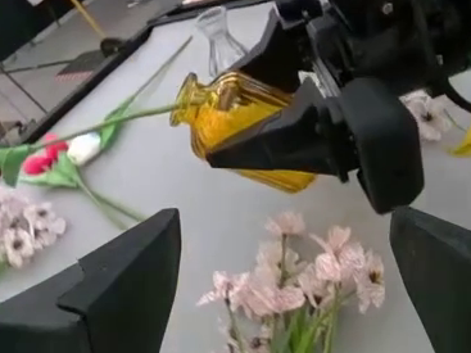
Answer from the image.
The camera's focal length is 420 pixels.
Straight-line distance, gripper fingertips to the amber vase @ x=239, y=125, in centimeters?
13.8 cm
